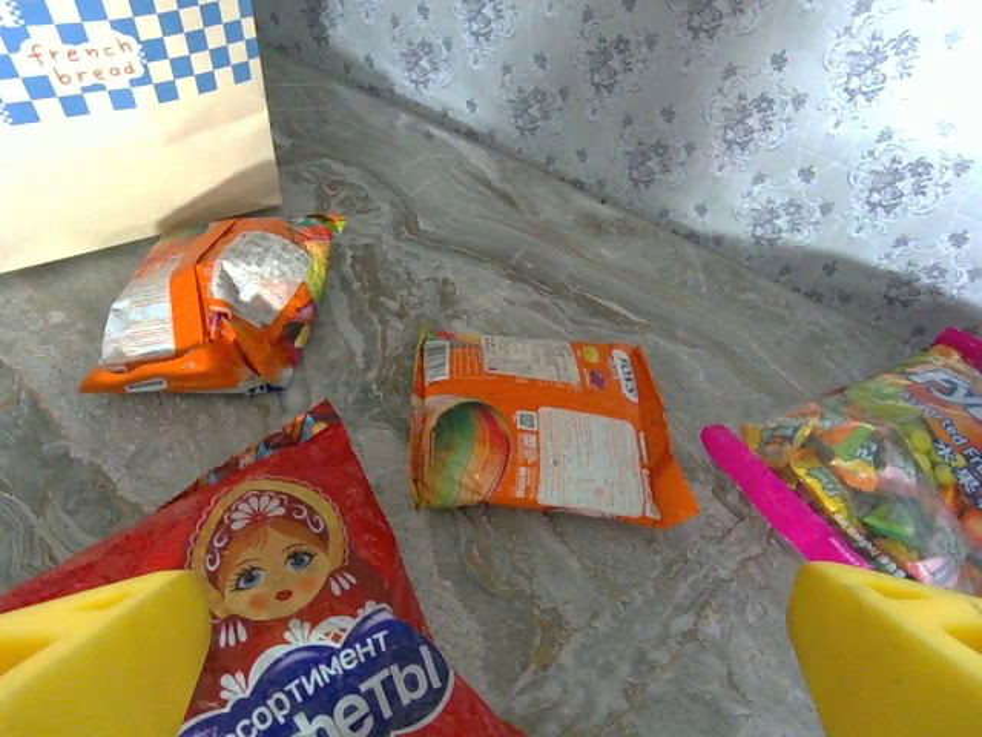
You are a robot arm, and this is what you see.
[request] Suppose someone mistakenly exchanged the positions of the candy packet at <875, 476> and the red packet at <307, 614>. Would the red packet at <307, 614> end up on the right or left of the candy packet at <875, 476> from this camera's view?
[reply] Right.
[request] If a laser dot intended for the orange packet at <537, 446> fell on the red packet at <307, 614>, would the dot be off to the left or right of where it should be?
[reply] Left.
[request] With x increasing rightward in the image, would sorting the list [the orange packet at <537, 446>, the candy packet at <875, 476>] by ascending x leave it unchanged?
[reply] Yes.
